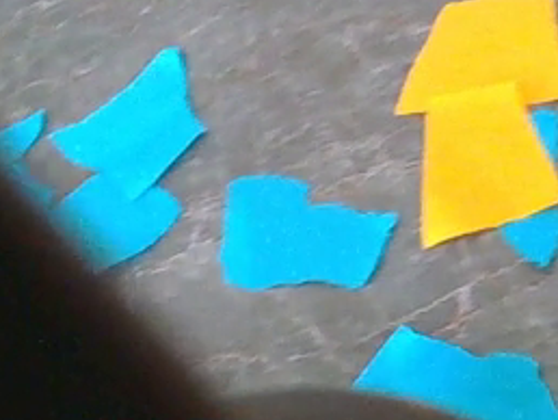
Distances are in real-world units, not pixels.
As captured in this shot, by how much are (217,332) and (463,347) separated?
0.094m

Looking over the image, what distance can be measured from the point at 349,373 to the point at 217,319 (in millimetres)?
59

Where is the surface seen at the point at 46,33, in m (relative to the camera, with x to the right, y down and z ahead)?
(-0.122, -0.093, 0.452)

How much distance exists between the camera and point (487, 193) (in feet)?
0.969

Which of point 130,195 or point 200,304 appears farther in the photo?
point 130,195

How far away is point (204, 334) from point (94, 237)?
7.7 cm

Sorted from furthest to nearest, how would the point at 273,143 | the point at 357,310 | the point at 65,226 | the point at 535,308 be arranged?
the point at 65,226, the point at 273,143, the point at 357,310, the point at 535,308

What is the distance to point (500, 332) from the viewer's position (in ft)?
0.890

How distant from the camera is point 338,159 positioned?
1.090ft

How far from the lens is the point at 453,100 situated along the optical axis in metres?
0.320

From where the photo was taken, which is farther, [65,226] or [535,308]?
[65,226]

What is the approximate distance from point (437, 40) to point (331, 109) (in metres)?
0.051

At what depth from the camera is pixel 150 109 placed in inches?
15.32

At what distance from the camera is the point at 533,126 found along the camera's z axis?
300mm

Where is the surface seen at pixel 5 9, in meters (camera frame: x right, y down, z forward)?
(-0.153, -0.112, 0.479)

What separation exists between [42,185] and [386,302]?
0.183m

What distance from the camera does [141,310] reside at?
0.338m

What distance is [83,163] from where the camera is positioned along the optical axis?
39.0cm

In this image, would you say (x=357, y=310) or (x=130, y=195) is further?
(x=130, y=195)

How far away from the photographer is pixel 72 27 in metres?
0.445

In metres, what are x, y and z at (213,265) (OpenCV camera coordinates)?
(-0.025, 0.021, 0.334)

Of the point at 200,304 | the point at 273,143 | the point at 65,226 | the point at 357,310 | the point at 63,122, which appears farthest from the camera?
the point at 63,122
